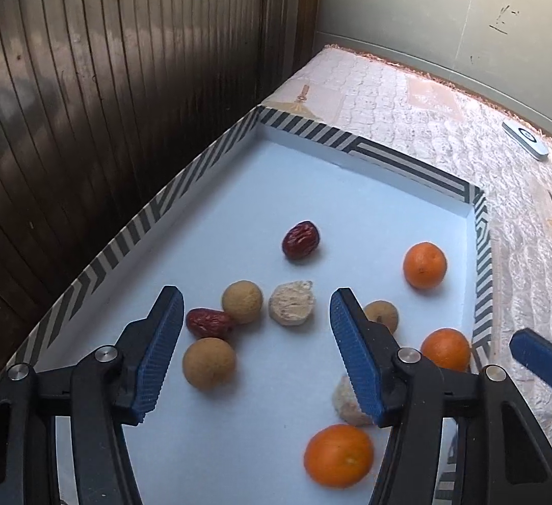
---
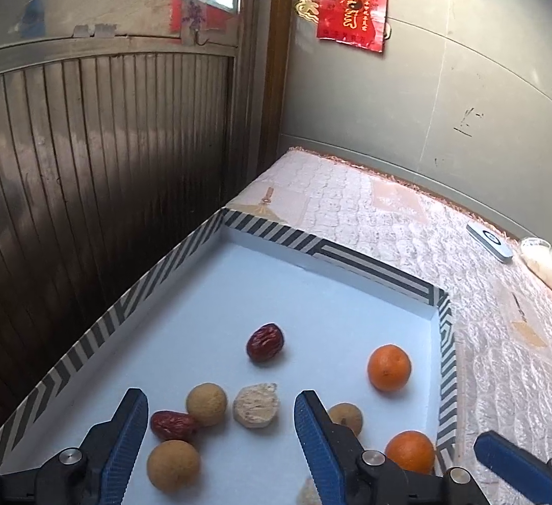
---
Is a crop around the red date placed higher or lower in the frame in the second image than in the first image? lower
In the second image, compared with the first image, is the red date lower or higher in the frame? lower
